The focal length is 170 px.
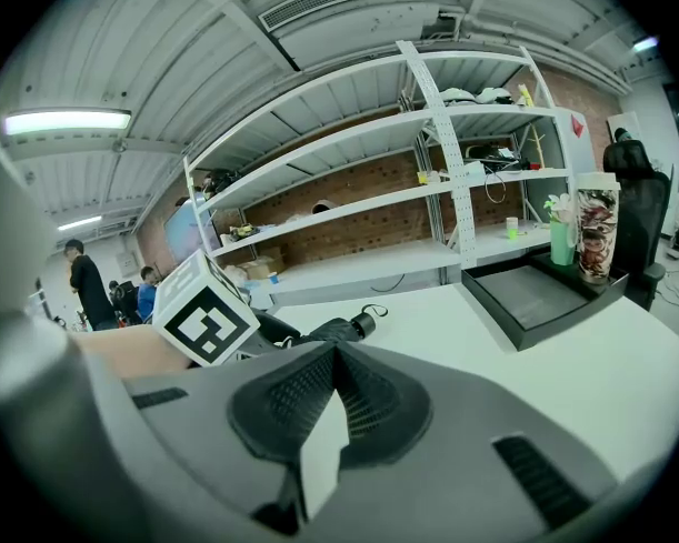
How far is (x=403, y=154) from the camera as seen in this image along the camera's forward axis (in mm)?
1226

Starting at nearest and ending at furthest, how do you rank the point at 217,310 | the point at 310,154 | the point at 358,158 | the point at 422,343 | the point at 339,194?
the point at 217,310
the point at 422,343
the point at 310,154
the point at 358,158
the point at 339,194

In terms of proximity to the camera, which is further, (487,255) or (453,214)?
(453,214)

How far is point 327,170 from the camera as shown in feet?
4.523

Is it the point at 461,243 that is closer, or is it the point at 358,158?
the point at 461,243

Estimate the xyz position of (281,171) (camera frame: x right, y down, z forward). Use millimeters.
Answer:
(-419, -719, 1059)

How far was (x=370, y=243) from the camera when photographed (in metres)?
1.590

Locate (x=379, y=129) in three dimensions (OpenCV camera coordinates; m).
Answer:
(0.216, -0.760, 0.714)

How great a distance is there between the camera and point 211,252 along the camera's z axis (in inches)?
51.19

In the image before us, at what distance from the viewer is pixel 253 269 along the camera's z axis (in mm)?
1512

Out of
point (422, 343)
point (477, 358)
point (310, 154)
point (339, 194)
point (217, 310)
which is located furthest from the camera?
point (339, 194)

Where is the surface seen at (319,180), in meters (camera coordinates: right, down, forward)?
(-0.195, -0.880, 1.484)

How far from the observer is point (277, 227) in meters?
1.084

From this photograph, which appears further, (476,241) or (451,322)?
(476,241)

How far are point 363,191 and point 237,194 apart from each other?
110.7 cm

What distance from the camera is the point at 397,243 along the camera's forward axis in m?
1.524

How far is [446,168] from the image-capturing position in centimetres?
116.6

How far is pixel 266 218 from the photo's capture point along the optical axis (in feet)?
5.772

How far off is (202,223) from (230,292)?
5.458 ft

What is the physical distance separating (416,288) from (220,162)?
2.216 m

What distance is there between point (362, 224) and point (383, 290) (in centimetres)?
66.4

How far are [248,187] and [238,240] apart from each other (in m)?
0.421

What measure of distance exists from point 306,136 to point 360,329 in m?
1.744
